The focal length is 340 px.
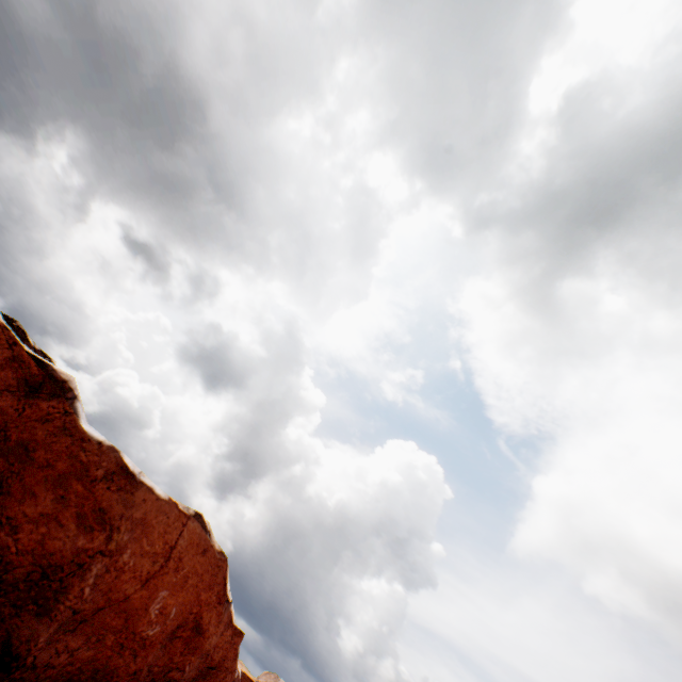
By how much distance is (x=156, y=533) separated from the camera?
14.9 m

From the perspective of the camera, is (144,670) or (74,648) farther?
(144,670)

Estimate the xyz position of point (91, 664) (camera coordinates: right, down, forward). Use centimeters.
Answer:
(-1059, 1371, 1445)

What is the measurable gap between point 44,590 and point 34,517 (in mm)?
2870

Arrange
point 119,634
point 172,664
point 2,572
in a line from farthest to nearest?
1. point 172,664
2. point 119,634
3. point 2,572

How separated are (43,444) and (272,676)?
195ft

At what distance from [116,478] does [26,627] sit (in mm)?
5690

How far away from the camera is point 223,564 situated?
1903 centimetres

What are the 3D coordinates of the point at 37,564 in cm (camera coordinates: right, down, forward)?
(-1095, 807, 1232)

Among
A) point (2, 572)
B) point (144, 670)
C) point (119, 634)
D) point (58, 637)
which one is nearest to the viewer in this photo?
point (2, 572)

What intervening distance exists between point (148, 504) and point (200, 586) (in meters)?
6.95

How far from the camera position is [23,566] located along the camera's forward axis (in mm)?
12203

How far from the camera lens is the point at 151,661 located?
54.8 ft

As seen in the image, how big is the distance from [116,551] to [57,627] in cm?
290

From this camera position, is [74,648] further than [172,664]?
No

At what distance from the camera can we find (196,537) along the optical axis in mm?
16922

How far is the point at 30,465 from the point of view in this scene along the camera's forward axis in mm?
12477

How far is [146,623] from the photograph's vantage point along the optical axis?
15.5 metres

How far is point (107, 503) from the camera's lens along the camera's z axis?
13305 millimetres

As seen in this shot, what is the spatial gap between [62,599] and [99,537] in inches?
94.1

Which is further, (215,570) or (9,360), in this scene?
(215,570)

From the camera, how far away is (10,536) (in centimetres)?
1201

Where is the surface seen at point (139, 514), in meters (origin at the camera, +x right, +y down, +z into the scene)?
(-8.30, 7.11, 14.01)
